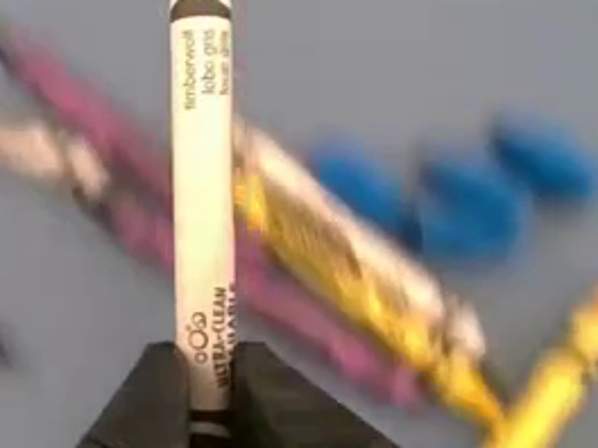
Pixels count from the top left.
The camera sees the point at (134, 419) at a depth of 0.076m.
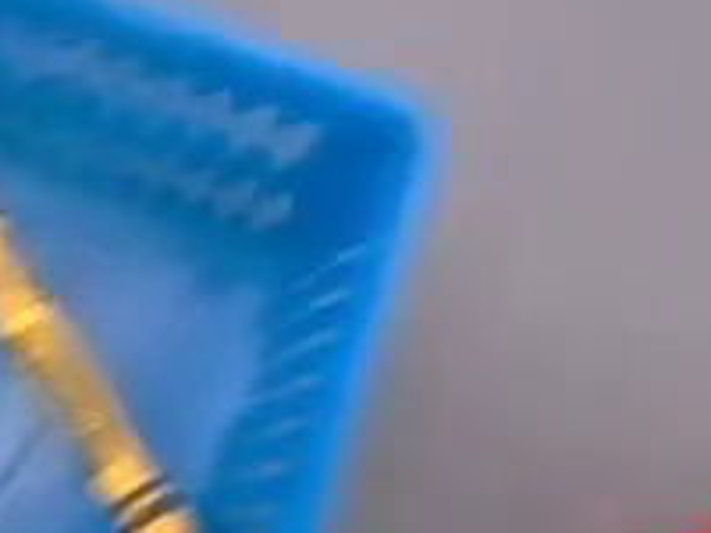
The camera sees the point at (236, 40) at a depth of 0.168m.
